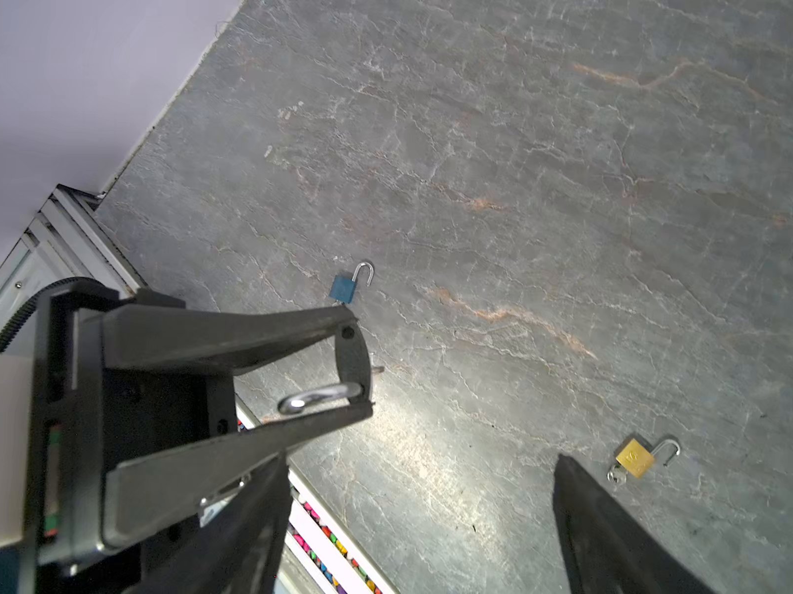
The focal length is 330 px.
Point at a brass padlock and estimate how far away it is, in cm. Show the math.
Pixel: (635, 461)
Edges: (608, 470), (675, 440)
Size in the image = √((675 − 608)² + (470 − 440)²) = 73 px
Real size ≈ 6.4 cm
Distance = focal length × real size ÷ size in the image = 330 × 6.4 ÷ 73 = 28.9 cm
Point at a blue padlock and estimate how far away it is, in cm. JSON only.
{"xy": [344, 285], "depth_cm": 37.5}
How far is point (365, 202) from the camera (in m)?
0.388
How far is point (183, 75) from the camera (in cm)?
47.2
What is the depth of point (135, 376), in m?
0.124
